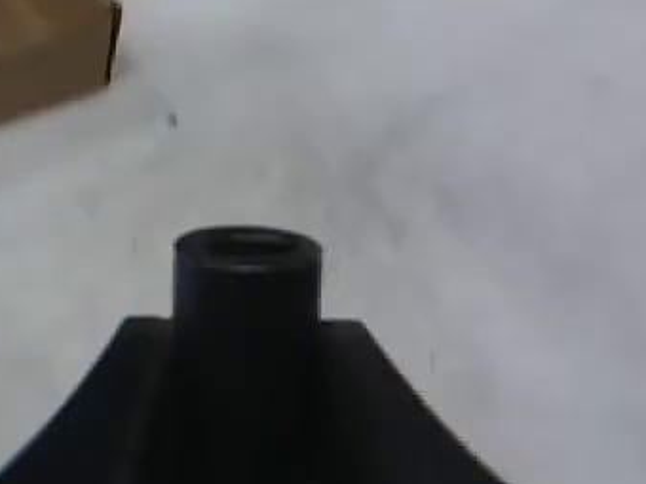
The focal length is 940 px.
Measure the box at [2, 109] to the upright black sleeve at [246, 386], straight line. Give it in centimeters. A rough figure will do. -> Around 28 cm.
Can you tell how far the box at [2, 109] is from the camera? Give it in centimeters. A rough figure will do. -> Depth: 35 cm.
If you measured from the camera, would the point at [280, 148] or the point at [126, 403] be closer? -> The point at [126, 403] is nearer the lens.
Give the range difference of the point at [156, 247] relative to the upright black sleeve at [246, 386]. Give it in centimeters. A rough figure will do. -> The point at [156, 247] is farther by 23 cm.
I need to know: is the point at [586, 437] over 74 cm from the camera? Answer yes or no. -> no
Work out how far the point at [263, 424] is from the camera's viewpoint. Give it in centimeters. A rough figure will do. -> 11 cm from the camera.
distance from camera to the point at [527, 92]? Give it in centimeters. A rough figure will do. -> It's about 45 cm away.
